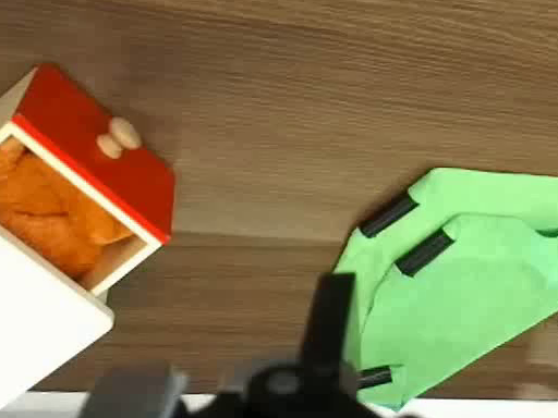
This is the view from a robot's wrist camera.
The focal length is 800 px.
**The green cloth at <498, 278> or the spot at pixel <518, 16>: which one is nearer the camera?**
the spot at pixel <518, 16>

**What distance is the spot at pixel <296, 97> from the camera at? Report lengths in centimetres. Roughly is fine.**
56 cm

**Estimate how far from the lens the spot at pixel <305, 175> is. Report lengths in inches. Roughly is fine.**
23 in

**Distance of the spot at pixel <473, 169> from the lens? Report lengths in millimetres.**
588 mm

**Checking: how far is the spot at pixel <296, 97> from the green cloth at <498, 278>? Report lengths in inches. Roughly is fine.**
9 in

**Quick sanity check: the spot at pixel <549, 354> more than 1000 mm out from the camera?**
no

